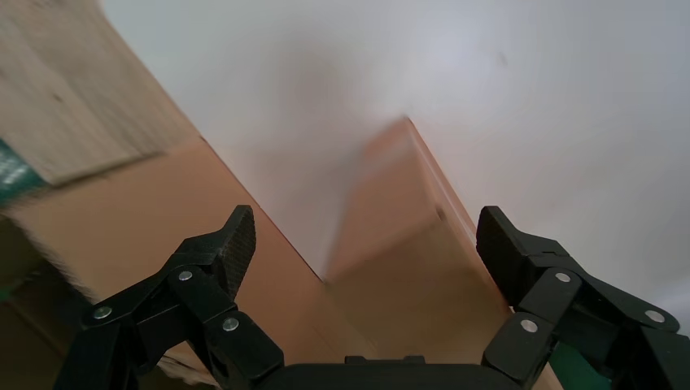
How far off is the surface at (507, 345) from the surface at (548, 218) (cm)?

~35.9 centimeters

How far away from the viewer does the surface at (507, 345) sit (cm)?

~7.9 centimeters

What's the distance between the surface at (604, 80) and the surface at (70, 237) (cm)?

~42.7 centimeters

Check which of the surface at (85, 234) and the surface at (207, 46) is farther from the camera.

the surface at (207, 46)

Guess how far the surface at (604, 80) is from the lens. (Unit: cm)

~32.1 centimeters

Compare the depth of the surface at (70, 237) and the surface at (548, 218). Which is farther?

the surface at (548, 218)

What's the distance to the surface at (133, 88) from the camera position (cm)?

~34.4 centimeters

